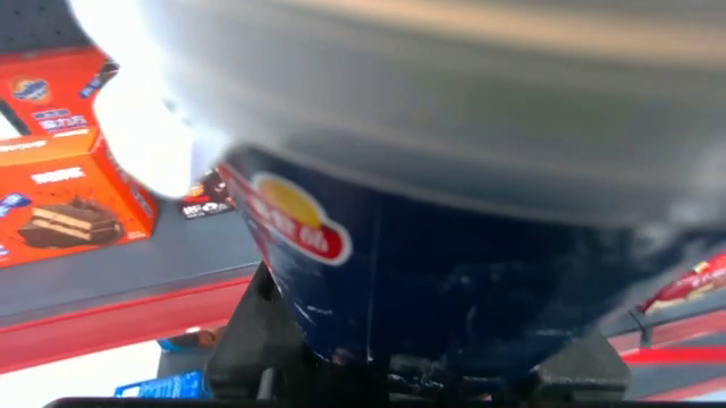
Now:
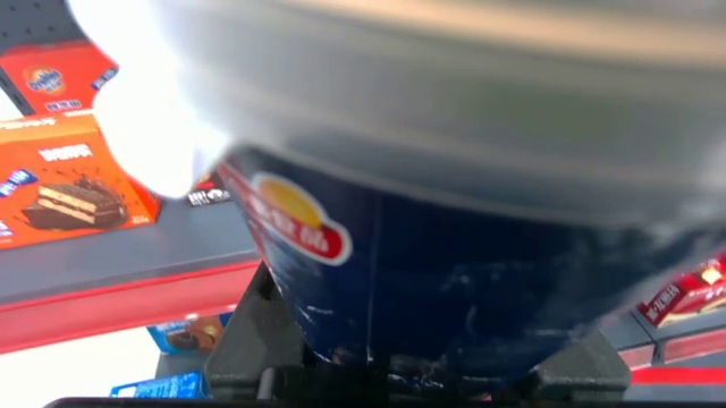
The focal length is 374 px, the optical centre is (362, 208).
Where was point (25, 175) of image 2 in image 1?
[19, 197]
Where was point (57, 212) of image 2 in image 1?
[52, 231]
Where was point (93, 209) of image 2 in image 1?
[88, 226]
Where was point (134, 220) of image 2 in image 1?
[130, 235]
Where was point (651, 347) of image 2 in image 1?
[639, 333]
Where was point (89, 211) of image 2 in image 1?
[84, 229]
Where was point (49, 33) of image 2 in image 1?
[32, 40]
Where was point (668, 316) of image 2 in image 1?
[656, 303]
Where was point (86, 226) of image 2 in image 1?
[83, 242]
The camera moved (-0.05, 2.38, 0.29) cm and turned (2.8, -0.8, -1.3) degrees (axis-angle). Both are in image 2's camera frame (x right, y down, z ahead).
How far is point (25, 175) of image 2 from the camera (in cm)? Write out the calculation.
Same point in image 1: (19, 197)
Lens distortion: small
With the camera's turn undone = (19, 197) rotated by (-2.8, 0.8, 1.3) degrees = (29, 208)
Disparity in y = 208 − 175 = 33 px
Pixels from centre = 208 − 208 = 0 px
Depth = (focal length × move down − pixels from centre × move ahead) / disparity = (374 × 2.38 − 0 × 0.29) / 33 = (890.12 − 0) / 33 = 890.12 / 33 = 27.0 cm
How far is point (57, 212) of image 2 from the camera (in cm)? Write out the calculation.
Same point in image 1: (52, 231)
Lens distortion: small
With the camera's turn undone = (52, 231) rotated by (-2.8, 0.8, 1.3) degrees = (59, 242)
Disparity in y = 242 − 212 = 30 px
Pixels from centre = 242 − 208 = 34 px
Depth = (focal length × move down − pixels from centre × move ahead) / disparity = (374 × 2.38 − 34 × 0.29) / 30 = (890.12 − 9.86) / 30 = 880.26 / 30 = 29.3 cm
